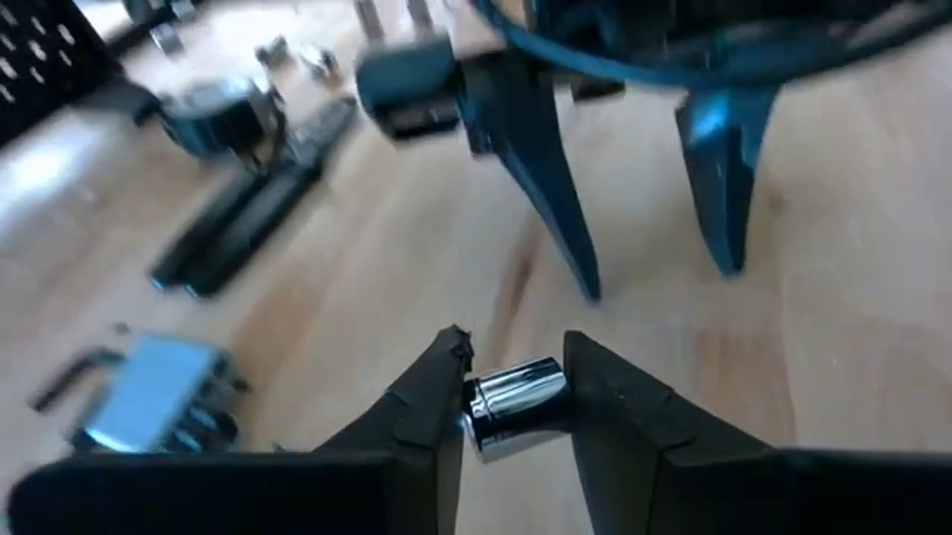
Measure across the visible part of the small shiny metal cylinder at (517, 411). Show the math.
Physical size ≈ 1.5 cm
Endpoints: (504, 370), (529, 446)
Size in pixels = √((529 − 504)² + (446 − 370)²) = 80 px
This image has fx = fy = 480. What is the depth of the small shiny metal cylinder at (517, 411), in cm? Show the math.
Depth = focal length × physical size ÷ size in pixels = 480 × 1.5 ÷ 80 = 9.0 cm
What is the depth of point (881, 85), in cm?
22.9
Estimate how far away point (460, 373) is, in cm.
8.4
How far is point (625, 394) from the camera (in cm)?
7.4
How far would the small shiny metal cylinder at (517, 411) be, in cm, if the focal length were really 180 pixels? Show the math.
Depth = focal length × physical size ÷ size in pixels = 180 × 1.5 ÷ 80 = 3.4 cm
